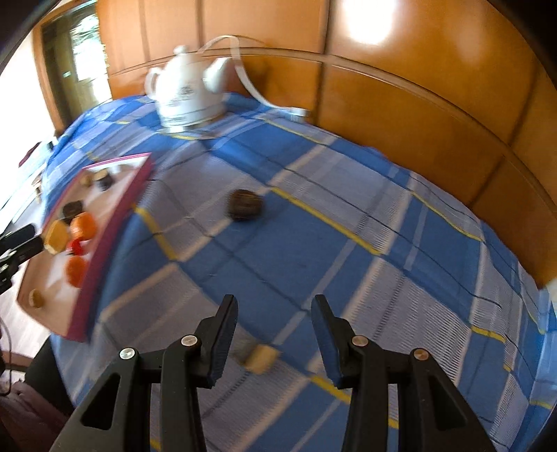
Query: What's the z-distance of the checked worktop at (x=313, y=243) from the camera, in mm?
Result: 239 mm
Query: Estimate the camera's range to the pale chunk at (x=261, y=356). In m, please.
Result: 0.153 m
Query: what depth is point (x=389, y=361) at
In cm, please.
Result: 6.6 cm
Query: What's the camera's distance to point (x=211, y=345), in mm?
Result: 74 mm
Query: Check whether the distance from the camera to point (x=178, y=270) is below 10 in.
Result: Yep
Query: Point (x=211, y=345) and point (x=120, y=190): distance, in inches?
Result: 12.9 in
